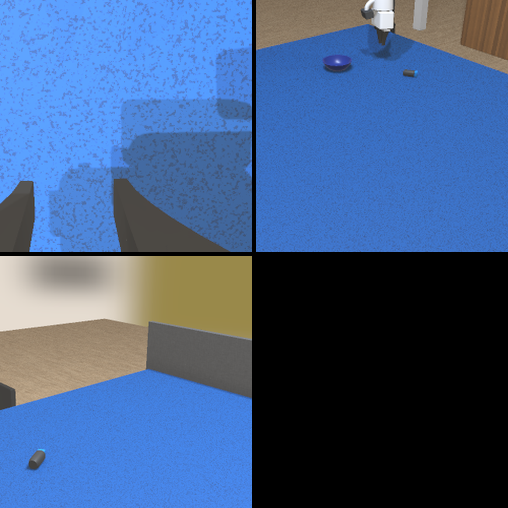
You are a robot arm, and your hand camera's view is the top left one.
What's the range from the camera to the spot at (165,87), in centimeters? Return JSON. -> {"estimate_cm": 14.7}
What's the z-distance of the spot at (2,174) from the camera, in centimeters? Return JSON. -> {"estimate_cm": 15.0}
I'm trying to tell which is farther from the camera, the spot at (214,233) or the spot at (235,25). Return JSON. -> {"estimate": "spot at (214,233)"}
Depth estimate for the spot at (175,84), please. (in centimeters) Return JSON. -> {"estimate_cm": 14.7}
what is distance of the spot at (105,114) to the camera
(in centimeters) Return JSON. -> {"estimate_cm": 14.7}
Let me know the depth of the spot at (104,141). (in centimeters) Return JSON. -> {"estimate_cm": 15.1}
